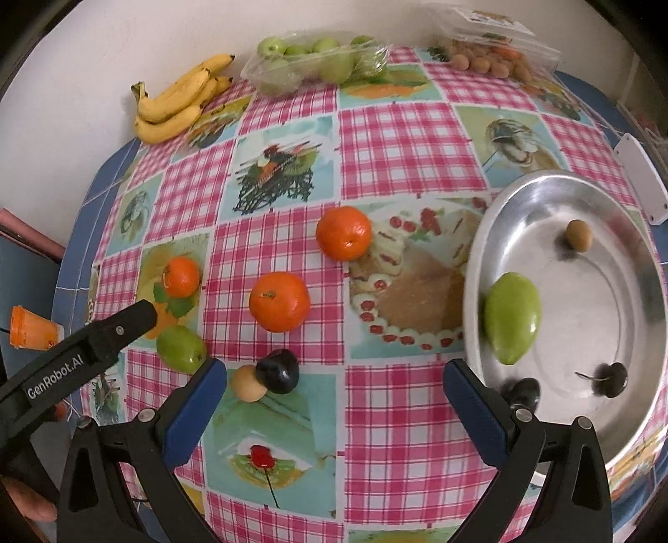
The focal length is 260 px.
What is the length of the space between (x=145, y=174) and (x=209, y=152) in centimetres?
15.0

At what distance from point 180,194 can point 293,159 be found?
149 mm

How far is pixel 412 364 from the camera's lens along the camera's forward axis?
150mm

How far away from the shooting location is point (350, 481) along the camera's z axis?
134 mm

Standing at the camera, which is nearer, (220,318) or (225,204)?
(220,318)

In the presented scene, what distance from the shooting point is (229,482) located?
149 mm

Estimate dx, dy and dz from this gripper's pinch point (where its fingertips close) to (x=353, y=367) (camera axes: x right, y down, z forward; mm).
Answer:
(12, 15, 29)

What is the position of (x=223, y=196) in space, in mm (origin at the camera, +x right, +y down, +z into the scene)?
(-109, -90, 228)

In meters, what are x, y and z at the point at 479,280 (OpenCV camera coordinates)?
(0.081, -0.004, 0.125)

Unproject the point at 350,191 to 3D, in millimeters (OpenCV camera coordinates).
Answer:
(14, -76, 194)

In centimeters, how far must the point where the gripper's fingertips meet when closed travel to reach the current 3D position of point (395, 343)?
4.7

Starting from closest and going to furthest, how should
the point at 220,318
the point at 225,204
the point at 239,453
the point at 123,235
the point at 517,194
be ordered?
the point at 517,194 → the point at 239,453 → the point at 220,318 → the point at 225,204 → the point at 123,235

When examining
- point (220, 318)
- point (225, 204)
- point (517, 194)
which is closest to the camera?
point (517, 194)

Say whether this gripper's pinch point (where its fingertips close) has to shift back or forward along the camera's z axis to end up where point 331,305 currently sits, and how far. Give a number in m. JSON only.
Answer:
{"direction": "forward", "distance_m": 0.044}

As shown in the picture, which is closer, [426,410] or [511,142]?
[426,410]

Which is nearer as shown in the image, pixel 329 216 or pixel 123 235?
pixel 329 216

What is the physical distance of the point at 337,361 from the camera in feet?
0.53

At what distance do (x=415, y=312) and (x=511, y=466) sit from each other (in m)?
0.12

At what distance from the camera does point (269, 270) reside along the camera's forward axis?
19.2 centimetres

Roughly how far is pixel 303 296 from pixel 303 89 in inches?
10.56

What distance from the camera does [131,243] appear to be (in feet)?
0.84

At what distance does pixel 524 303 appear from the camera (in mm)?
112

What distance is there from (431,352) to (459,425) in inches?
2.08

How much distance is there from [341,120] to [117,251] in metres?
0.34

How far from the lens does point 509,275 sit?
123 mm

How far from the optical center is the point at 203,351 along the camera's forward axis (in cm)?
17.4

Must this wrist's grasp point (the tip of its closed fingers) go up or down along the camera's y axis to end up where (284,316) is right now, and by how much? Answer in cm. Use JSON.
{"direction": "up", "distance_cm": 1.9}
